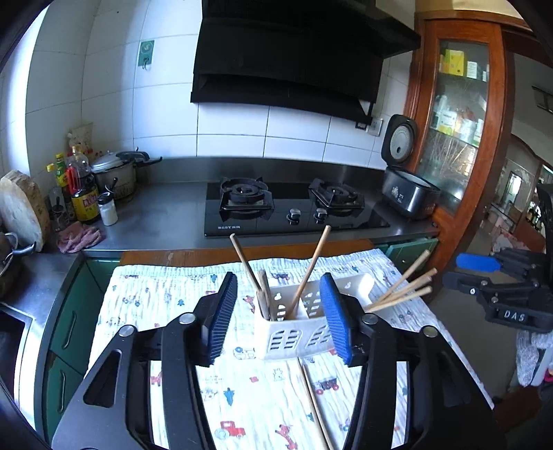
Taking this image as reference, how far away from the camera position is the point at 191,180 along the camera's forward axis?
95.7cm

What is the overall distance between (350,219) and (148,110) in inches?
40.39

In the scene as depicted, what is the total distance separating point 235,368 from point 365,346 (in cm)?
32.1

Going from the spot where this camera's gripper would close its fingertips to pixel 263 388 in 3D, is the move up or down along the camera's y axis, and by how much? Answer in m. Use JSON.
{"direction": "down", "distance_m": 0.232}

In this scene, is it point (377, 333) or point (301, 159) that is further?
point (301, 159)

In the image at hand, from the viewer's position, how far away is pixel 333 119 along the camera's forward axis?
1002mm

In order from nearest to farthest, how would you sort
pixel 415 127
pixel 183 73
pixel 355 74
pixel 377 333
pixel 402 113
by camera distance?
1. pixel 377 333
2. pixel 183 73
3. pixel 355 74
4. pixel 415 127
5. pixel 402 113

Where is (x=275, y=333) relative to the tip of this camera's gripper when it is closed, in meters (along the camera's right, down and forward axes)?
(-0.004, 0.115, 0.133)

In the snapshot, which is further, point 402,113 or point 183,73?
point 402,113

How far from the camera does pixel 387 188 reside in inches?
39.17

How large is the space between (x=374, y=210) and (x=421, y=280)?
0.787 metres

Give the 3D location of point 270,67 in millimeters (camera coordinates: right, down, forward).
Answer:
(-35, -647, 715)

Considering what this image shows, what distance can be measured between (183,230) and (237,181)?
350mm

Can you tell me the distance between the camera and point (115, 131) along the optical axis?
728 millimetres

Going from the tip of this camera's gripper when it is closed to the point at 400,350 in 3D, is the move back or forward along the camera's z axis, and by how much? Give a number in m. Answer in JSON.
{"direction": "back", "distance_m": 0.068}

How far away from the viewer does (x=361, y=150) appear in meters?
1.138

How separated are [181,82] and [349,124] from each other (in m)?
0.878

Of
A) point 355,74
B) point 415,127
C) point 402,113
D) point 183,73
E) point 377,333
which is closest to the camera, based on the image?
point 377,333

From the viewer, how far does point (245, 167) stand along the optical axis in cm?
100.6

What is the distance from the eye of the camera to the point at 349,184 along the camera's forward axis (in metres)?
1.204

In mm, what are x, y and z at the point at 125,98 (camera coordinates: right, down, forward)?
(-706, -578, 664)

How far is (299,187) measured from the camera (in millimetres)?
1064

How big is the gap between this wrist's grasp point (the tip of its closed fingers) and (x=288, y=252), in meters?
0.474

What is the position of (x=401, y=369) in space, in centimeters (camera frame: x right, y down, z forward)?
(24.3, 28.8, 29.6)

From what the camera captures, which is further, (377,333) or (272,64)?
(272,64)

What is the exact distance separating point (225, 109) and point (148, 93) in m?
0.391

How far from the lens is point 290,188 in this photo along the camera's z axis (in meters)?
1.027
